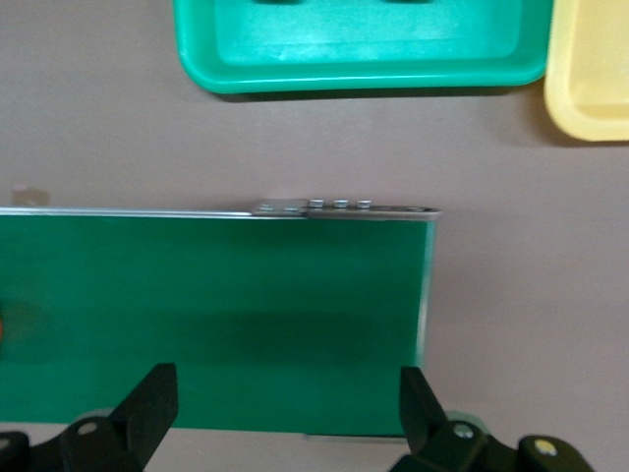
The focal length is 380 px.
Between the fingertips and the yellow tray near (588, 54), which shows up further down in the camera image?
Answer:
the fingertips
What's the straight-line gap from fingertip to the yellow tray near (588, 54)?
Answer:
29.0 cm
